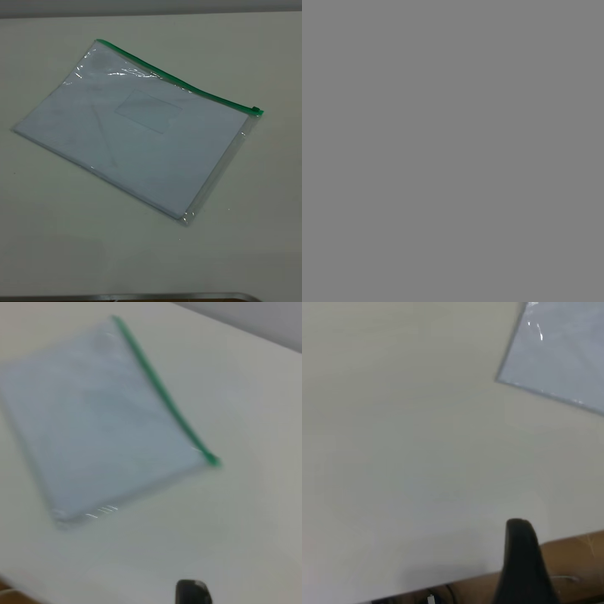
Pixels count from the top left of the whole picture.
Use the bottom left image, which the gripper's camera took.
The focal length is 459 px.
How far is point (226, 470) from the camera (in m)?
0.634
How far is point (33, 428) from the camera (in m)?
0.662
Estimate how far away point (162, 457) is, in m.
0.642
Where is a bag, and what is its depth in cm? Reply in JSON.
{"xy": [96, 422], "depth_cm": 67.3}
